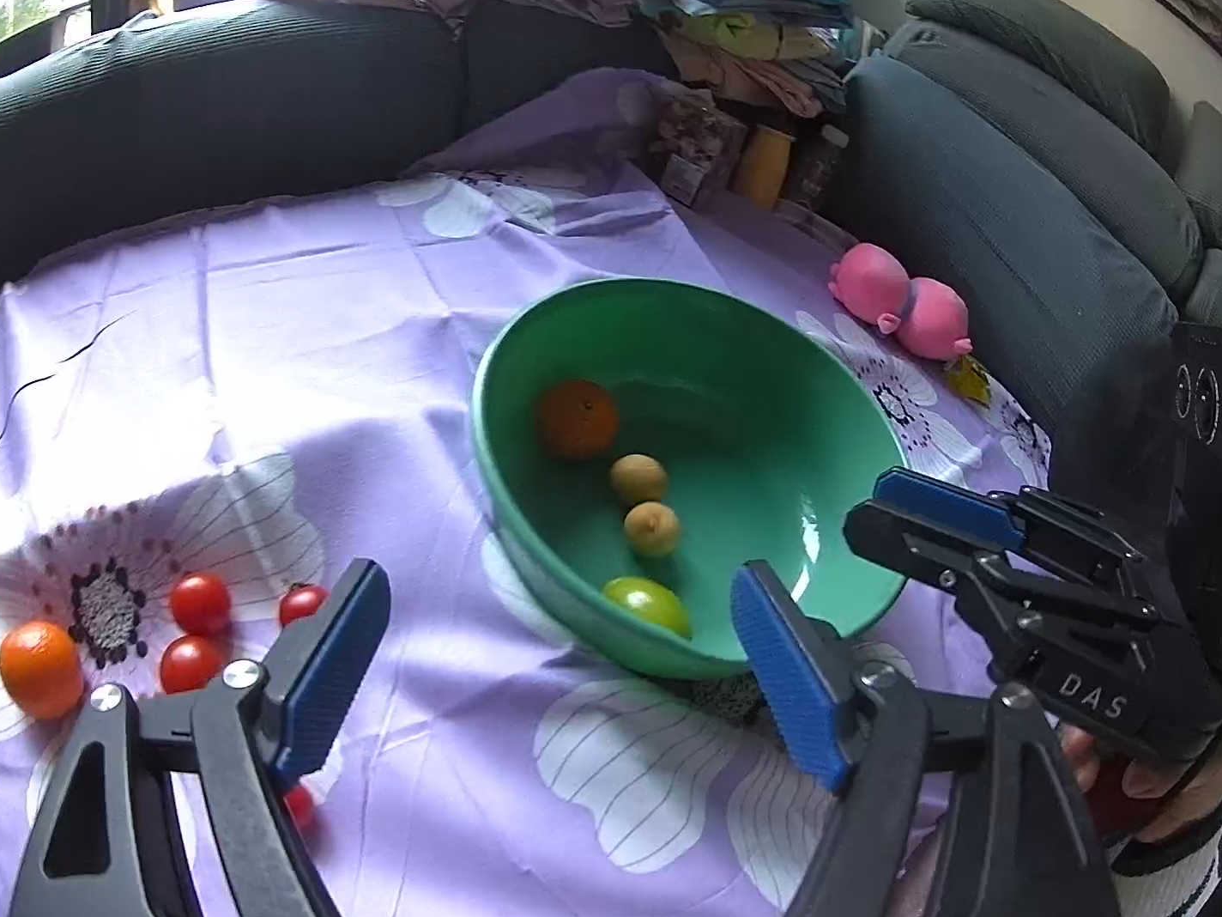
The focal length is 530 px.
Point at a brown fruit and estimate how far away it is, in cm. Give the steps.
Position in the image: (652, 528)
Opposite edges: (624, 529), (680, 529)
Span in the image = 680 - 624 = 56 px
Real span ≈ 2.7 cm
Depth = focal length × real span / span in the image = 530 × 2.7 / 56 = 25.6 cm
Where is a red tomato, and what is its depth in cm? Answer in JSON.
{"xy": [200, 602], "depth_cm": 16.9}
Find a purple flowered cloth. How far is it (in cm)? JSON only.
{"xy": [243, 397], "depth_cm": 24.1}
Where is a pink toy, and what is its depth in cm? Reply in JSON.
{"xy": [929, 318], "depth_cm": 46.2}
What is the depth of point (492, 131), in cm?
50.2
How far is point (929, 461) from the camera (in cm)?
37.1
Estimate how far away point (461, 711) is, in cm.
17.5
